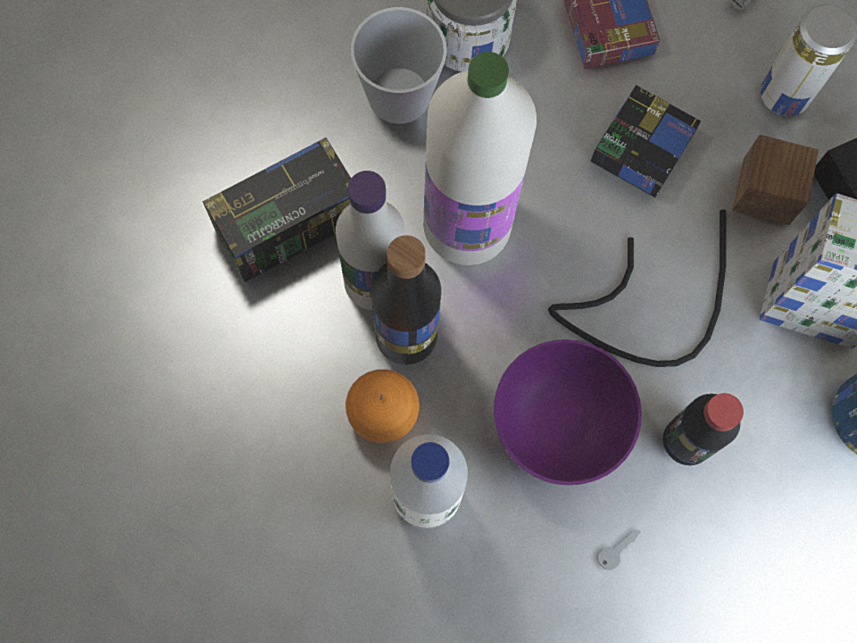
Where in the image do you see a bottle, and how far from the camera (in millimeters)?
[428,480], 900 millimeters

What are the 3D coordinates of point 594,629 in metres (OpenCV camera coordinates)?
(0.150, 0.277, 1.046)

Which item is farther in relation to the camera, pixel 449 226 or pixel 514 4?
pixel 514 4

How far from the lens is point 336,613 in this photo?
1.046 meters

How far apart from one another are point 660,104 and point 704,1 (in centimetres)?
15.3

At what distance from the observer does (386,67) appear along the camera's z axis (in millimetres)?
1191

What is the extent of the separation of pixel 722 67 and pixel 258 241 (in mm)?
521

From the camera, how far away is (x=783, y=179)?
3.645ft

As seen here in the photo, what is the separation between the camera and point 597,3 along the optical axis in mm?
1195

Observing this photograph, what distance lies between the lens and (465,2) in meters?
1.108

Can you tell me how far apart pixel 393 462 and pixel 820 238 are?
1.339ft

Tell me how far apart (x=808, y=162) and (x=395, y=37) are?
1.378 ft

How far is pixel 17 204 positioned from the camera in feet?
3.779

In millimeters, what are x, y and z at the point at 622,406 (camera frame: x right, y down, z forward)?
(180, 79, 1076)

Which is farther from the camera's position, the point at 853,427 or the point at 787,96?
the point at 787,96

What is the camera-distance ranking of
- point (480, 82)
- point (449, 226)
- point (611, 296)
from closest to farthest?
point (480, 82)
point (449, 226)
point (611, 296)

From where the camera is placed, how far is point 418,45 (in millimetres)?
1157

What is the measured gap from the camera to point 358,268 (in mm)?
1015

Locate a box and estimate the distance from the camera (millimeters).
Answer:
(644, 141), 1151 millimeters
